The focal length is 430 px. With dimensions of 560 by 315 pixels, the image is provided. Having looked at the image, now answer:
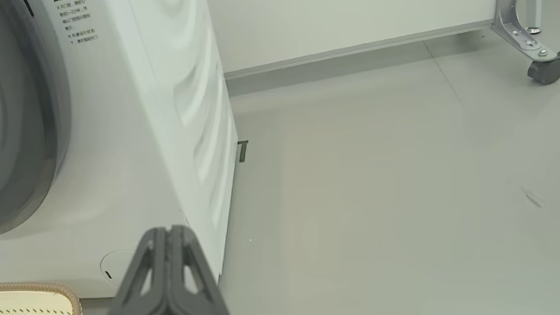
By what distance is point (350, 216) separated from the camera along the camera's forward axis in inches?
29.98

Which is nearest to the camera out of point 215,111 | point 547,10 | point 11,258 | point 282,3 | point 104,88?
point 104,88

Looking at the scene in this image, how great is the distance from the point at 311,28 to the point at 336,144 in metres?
0.319

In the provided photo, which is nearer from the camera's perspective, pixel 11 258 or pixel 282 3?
pixel 11 258

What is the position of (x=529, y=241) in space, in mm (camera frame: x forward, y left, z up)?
(685, -341, -119)

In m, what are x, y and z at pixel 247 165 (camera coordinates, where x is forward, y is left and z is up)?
(0.917, 0.069, -0.016)

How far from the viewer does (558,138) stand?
2.816 feet

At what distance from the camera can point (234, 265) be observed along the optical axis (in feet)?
2.282

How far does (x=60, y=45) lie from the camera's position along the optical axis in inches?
14.90

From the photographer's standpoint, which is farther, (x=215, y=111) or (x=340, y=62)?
(x=340, y=62)

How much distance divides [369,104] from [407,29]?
214 millimetres

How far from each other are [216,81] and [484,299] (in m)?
0.505

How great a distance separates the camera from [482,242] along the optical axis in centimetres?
69.0

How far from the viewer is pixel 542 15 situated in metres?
1.258

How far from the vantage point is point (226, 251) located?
0.724 m

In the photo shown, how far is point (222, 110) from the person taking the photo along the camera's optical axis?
0.792 metres

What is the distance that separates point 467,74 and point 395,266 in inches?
23.07

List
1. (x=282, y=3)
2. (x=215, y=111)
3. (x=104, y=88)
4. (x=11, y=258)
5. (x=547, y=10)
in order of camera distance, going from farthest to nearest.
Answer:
(x=547, y=10)
(x=282, y=3)
(x=215, y=111)
(x=11, y=258)
(x=104, y=88)

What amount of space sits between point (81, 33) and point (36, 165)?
0.149 metres

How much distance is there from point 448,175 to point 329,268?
0.283m

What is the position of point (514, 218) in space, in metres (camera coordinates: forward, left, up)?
(0.720, -0.337, -0.092)

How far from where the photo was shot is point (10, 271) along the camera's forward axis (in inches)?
23.49

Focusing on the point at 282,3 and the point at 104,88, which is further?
the point at 282,3
